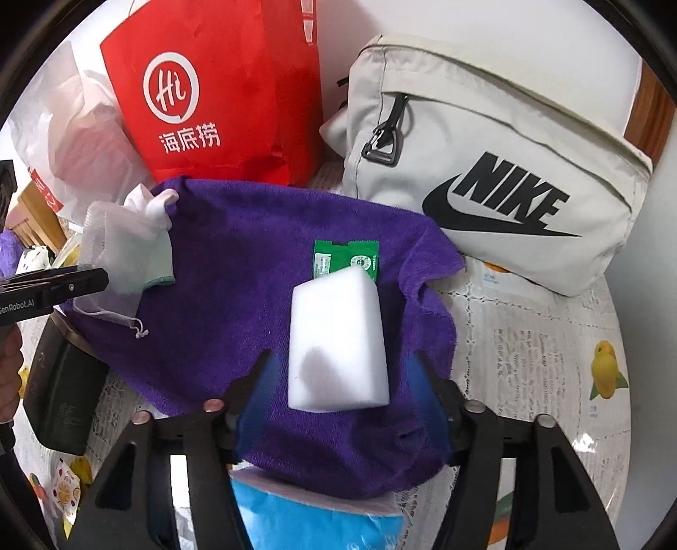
### Report the point-to-point distance between the grey Nike bag near (486,169) and the purple terry towel near (237,304).
Estimated: 22.2 centimetres.

### distance from camera to the point at (207,434)?
Its depth is about 6.0 centimetres.

### How far from the camera would you say the purple terry towel near (237,304) is?
Looks like 19.9 centimetres.

### camera to the grey Nike bag near (486,169) distance pls
About 15.8 centimetres from the camera.

### Do you think the point at (430,366) or the point at (504,274) is closer to the camera?
Going with the point at (430,366).

